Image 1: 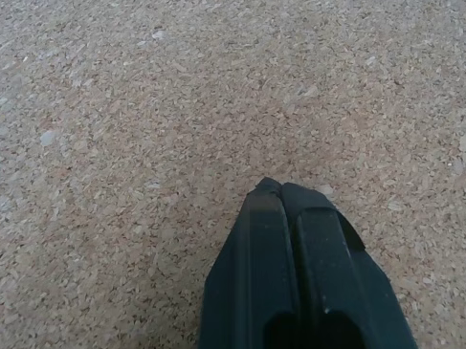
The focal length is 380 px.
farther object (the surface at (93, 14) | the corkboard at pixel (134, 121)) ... The surface at (93, 14).
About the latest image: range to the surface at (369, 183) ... 11 cm.
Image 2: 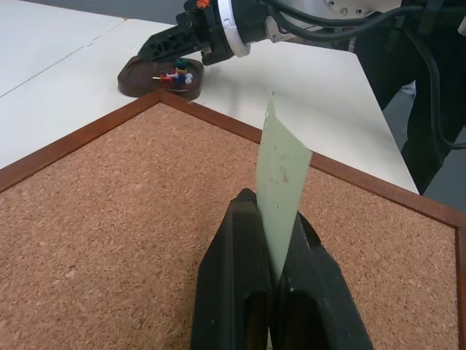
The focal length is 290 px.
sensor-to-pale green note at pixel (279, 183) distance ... 7 cm.
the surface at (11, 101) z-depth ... 27 cm.
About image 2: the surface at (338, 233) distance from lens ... 18 cm.
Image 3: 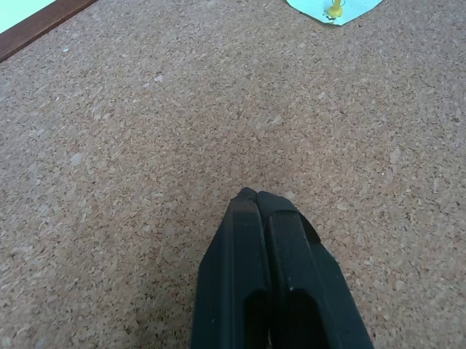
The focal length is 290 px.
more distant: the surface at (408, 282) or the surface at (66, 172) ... The surface at (66, 172).
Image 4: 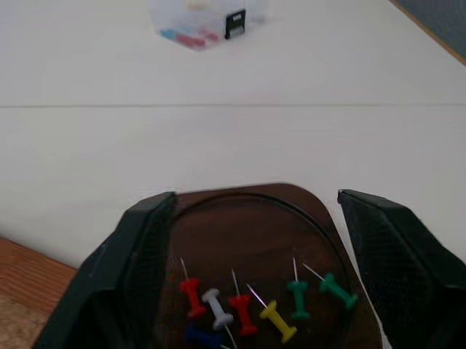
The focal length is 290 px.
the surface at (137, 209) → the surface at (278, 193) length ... 10 cm.
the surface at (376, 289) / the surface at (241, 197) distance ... 9 cm.
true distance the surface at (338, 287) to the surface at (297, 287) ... 2 cm.
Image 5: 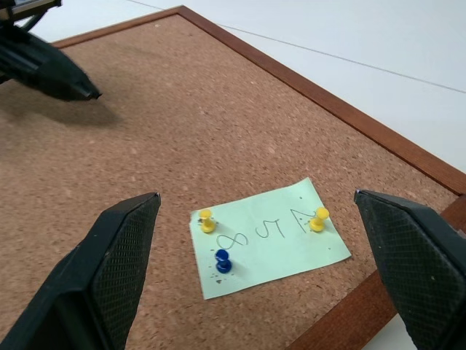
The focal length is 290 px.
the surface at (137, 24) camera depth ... 34 cm.
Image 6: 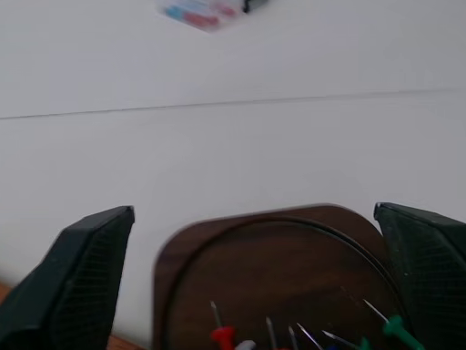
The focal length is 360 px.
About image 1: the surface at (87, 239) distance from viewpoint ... 10 cm.
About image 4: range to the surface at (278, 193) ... 16 cm.
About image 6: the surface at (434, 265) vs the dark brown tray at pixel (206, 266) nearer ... The surface at (434, 265).
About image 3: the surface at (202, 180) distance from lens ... 11 cm.
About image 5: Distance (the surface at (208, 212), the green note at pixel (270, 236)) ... 4 cm.
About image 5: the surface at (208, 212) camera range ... 15 cm.
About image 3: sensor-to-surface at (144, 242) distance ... 10 cm.
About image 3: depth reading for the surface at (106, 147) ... 12 cm.
